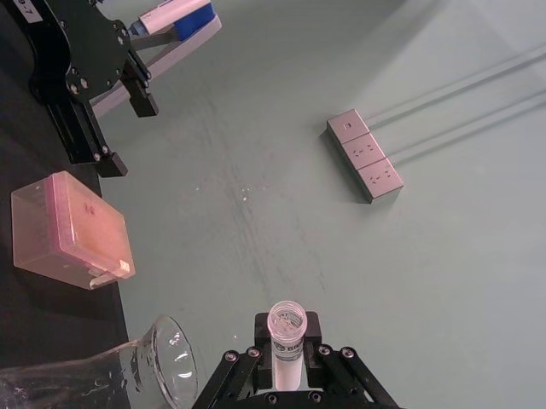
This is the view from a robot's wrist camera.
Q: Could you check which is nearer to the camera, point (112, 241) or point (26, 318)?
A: point (26, 318)
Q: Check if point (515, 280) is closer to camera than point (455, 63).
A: yes
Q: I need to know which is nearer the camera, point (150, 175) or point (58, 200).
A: point (58, 200)
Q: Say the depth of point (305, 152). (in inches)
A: about 35.8 in
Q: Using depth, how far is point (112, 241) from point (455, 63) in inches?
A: about 40.5 in
